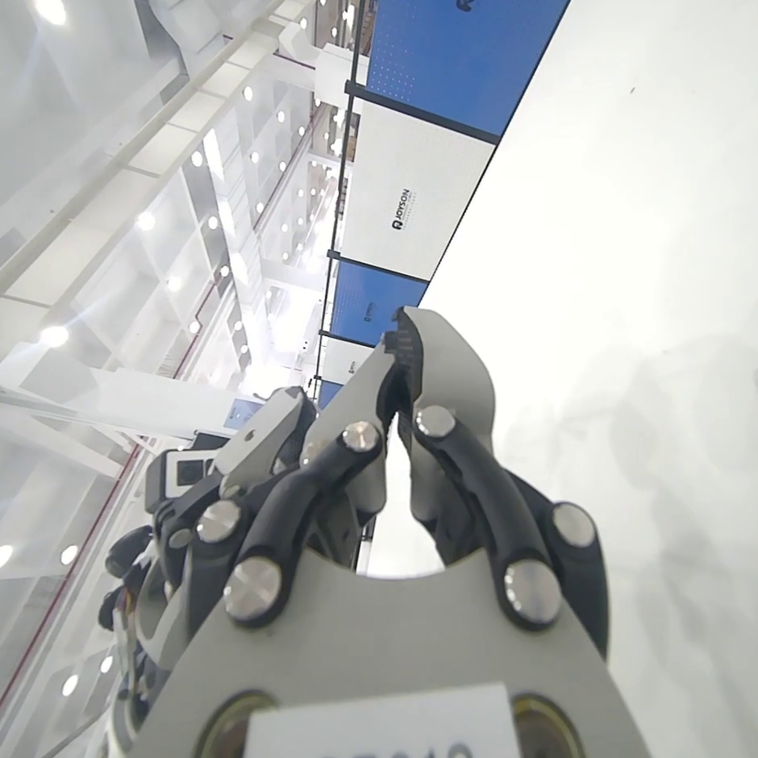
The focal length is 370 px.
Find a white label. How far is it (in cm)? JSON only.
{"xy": [455, 736], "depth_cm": 4.7}
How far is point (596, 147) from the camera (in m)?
0.219
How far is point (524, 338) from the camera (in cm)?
25.0
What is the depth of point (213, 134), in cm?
516.6
